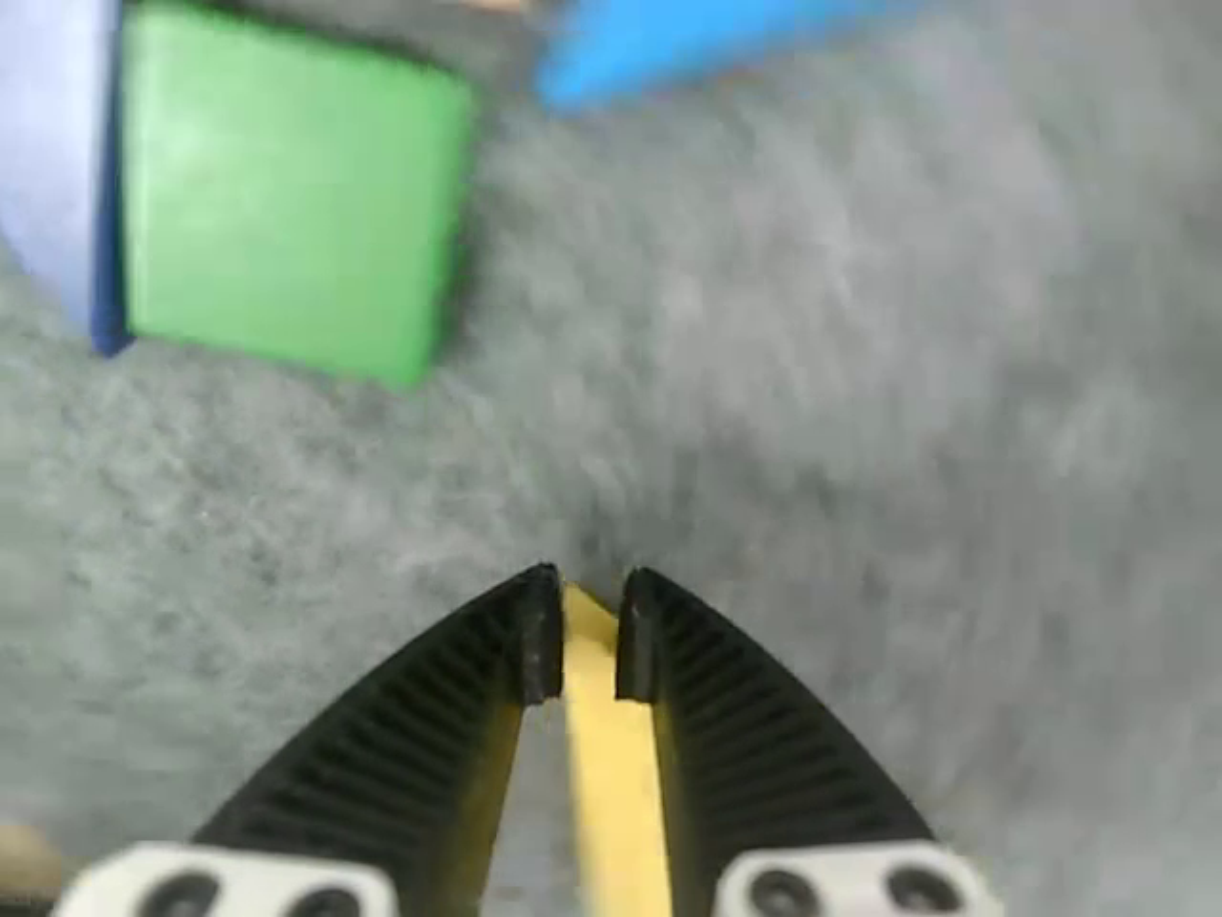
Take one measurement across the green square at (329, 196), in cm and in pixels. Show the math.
Physical size ≈ 4.0 cm
Endpoints: (105, 171), (462, 211)
Apparent size = √((462 - 105)² + (211 - 171)²) = 359 px
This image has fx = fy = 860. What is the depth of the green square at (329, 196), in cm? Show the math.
Distance = focal length × physical size / apparent size = 860 × 4.0 / 359 = 9.6 cm
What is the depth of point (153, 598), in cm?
13.5
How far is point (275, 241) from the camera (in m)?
0.10
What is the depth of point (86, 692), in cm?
14.3
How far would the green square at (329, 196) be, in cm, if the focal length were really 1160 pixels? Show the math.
Distance = focal length × physical size / apparent size = 1160 × 4.0 / 359 = 12.9 cm
